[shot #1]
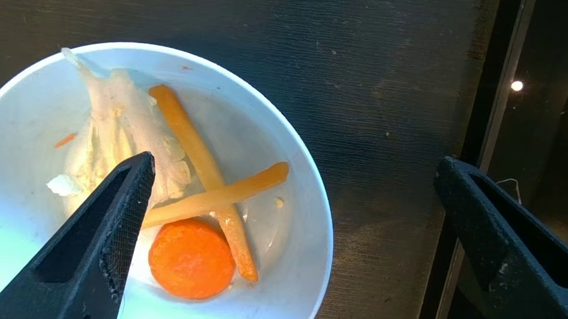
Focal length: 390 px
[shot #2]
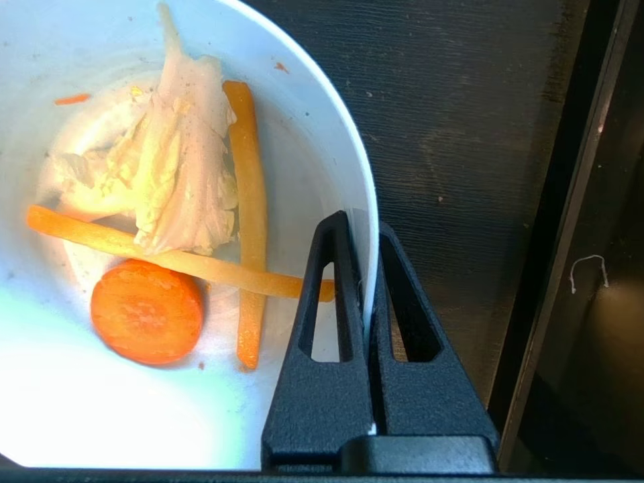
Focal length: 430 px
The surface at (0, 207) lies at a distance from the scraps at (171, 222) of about 55 millimeters.
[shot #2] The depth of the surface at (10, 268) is 145 millimeters.
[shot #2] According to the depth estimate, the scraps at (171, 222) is 152 millimeters from the camera.
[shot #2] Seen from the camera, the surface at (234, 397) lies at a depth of 160 millimeters.
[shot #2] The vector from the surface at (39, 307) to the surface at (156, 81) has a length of 88 millimeters.
